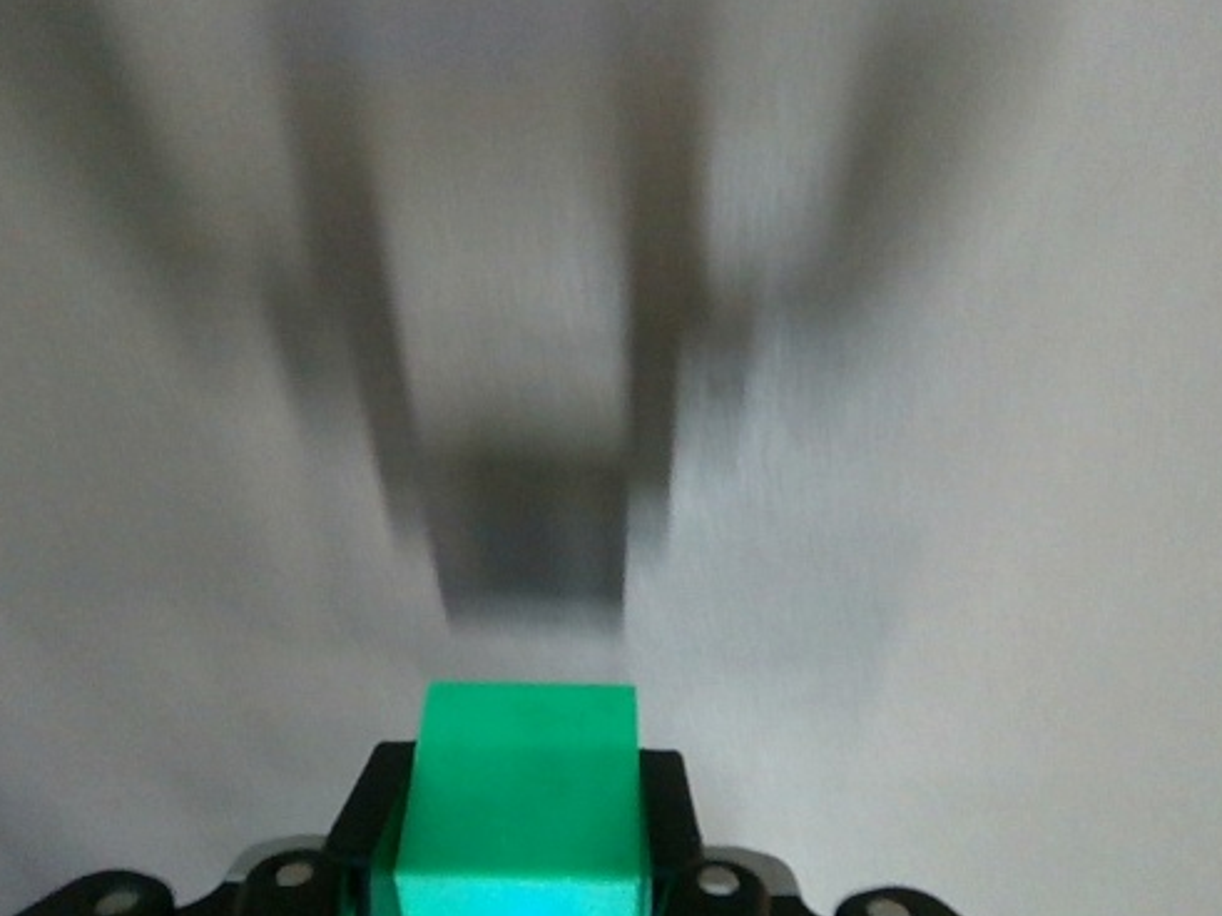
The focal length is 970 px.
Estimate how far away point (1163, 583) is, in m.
0.171
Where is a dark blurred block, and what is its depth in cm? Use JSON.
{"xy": [531, 531], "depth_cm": 17.7}
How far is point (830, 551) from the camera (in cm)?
17.2
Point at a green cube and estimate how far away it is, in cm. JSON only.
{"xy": [521, 830], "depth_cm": 12.6}
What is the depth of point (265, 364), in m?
0.157
